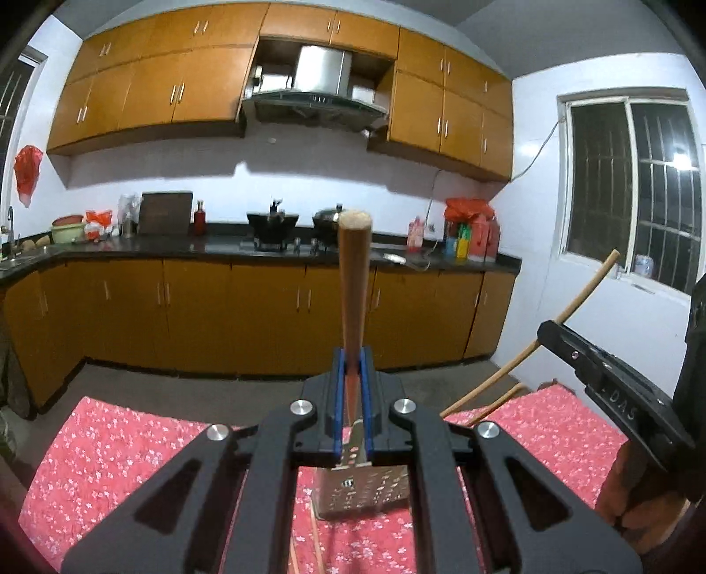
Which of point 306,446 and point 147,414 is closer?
point 306,446

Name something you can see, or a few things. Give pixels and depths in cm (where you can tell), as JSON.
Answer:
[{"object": "perforated stainless-steel utensil holder", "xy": [362, 492], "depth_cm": 24.8}, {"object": "long wooden chopstick", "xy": [354, 282]}, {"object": "red floral cloth", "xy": [123, 450]}]

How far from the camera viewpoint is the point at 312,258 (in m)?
1.33

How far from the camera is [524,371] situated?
5.438 ft

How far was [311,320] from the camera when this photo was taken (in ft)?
4.69

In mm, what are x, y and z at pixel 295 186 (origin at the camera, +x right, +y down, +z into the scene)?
(-383, -693, 1730)

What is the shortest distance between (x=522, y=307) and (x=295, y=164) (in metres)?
1.92

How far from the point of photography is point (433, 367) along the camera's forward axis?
184.3cm

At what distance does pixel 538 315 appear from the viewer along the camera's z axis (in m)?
1.57

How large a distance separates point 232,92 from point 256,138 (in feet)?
1.47

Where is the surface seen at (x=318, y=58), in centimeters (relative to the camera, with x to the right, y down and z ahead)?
(-20.9, -141.9, 122.6)

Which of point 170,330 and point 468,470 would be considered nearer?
point 468,470

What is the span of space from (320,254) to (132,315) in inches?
44.16

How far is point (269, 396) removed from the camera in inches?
53.61

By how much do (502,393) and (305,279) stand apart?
4.879 ft

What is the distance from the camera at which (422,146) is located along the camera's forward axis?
152.2cm

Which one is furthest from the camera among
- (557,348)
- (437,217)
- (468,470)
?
(437,217)

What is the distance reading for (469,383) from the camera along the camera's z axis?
1653mm
